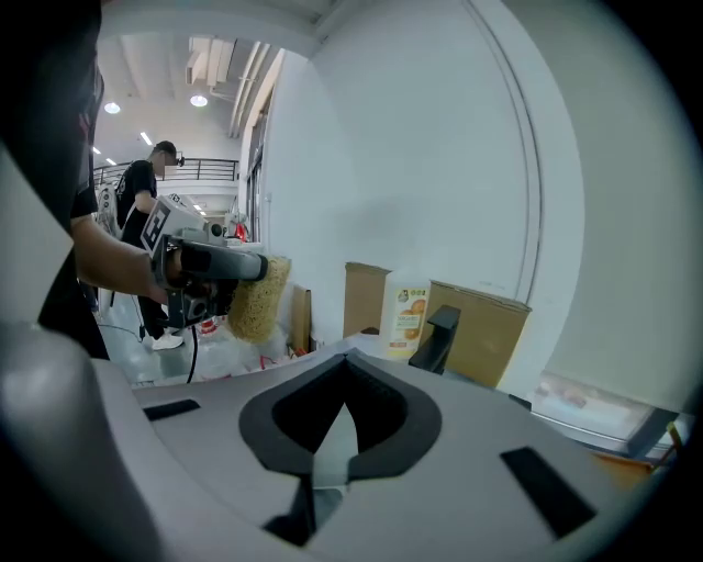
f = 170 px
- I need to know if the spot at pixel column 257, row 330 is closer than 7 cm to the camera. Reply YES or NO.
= NO.
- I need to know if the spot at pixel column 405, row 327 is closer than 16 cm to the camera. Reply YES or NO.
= NO.
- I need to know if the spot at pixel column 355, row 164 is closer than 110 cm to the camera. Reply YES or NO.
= YES.
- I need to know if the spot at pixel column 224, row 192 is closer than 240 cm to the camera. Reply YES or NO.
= NO.
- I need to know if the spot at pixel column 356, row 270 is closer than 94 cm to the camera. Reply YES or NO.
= YES.
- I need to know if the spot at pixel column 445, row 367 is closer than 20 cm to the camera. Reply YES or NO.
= NO.
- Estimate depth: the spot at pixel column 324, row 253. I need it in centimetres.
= 83.1
